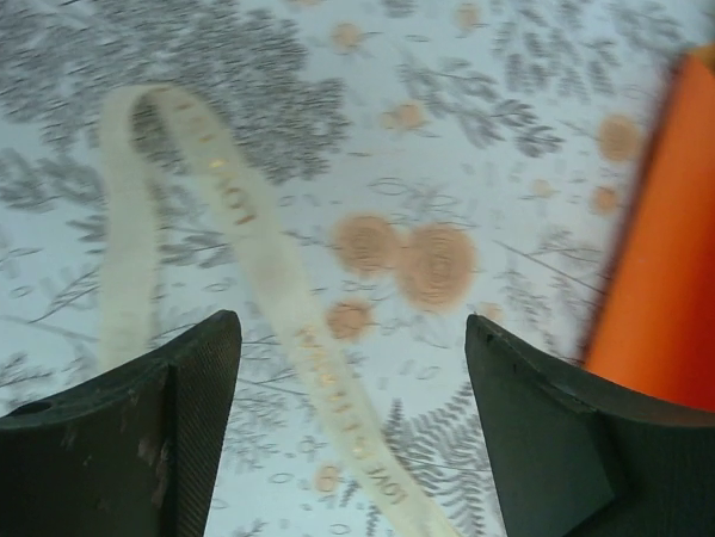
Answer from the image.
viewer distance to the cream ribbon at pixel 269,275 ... 21.7 cm
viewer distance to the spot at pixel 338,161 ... 22.3 cm
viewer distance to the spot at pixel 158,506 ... 8.8 cm
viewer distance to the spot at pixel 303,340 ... 22.6 cm
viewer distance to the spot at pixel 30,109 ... 17.8 cm
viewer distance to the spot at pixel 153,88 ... 19.3 cm
